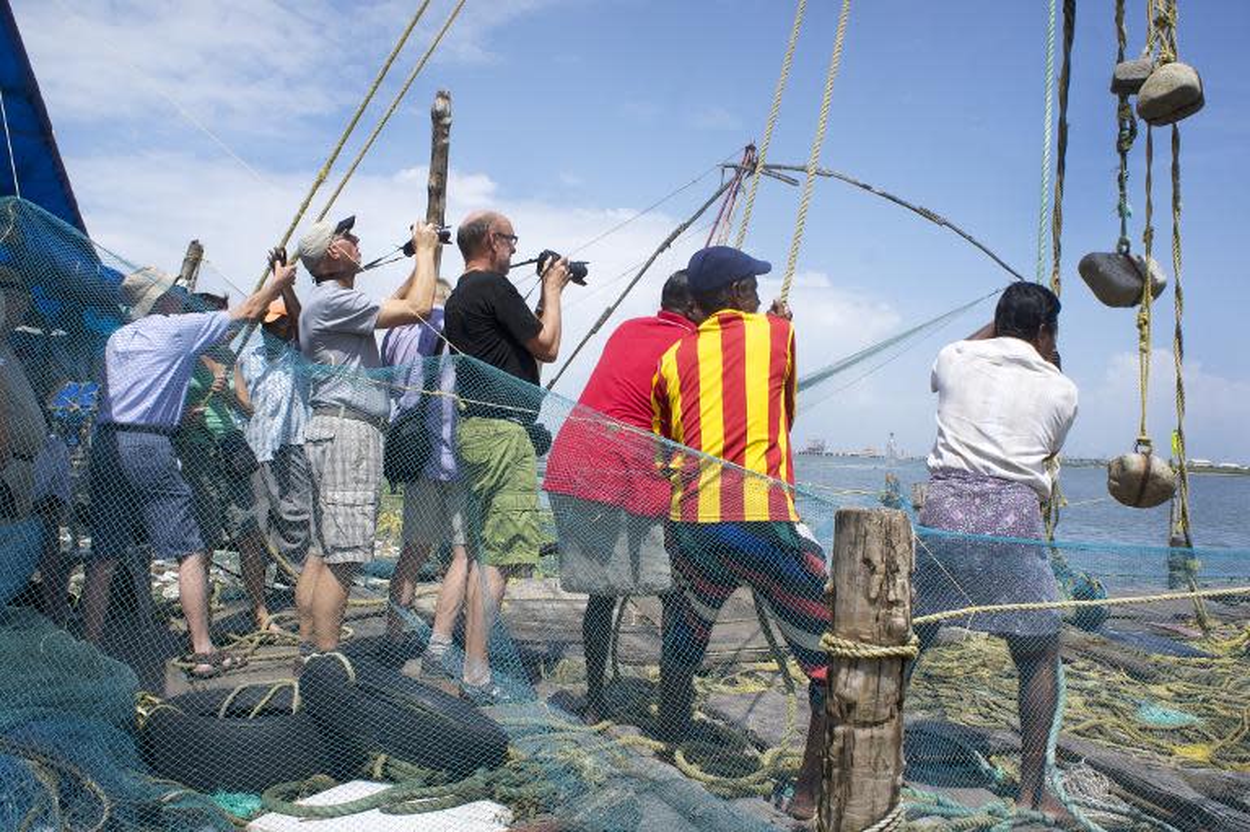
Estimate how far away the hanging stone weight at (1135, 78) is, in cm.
456.6
